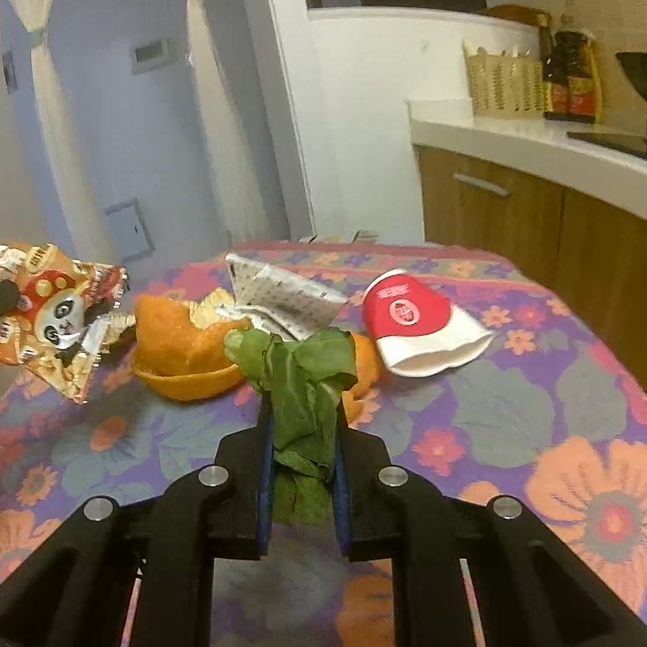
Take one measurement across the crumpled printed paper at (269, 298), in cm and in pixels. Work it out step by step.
Real size ≈ 8.6 cm
Opposite edges: (230, 282), (332, 324)
Size in the image = √((332 - 230)² + (324 - 282)²) = 110 px
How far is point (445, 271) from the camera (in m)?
0.355
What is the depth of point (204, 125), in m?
0.916
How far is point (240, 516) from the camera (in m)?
0.070
